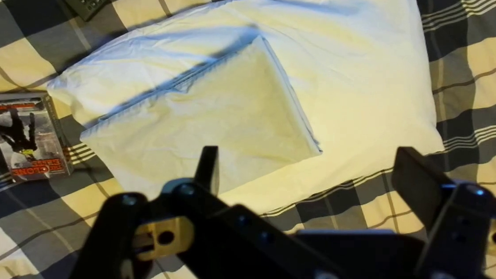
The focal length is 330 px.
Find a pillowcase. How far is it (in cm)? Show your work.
Position in the image: (228, 107)
Edges: (117, 179), (293, 93)
Size in the image = sqrt((293 - 117)^2 + (179 - 93)^2) = 196 px
Physical size ≈ 36.1 cm
Depth = focal length * physical size / size in the image = 330 * 36.1 / 196 = 60.8 cm
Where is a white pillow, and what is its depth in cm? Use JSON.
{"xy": [338, 25], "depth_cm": 53.4}
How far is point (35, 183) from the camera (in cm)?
66.5
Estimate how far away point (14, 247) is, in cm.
71.7
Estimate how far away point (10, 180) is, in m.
0.66
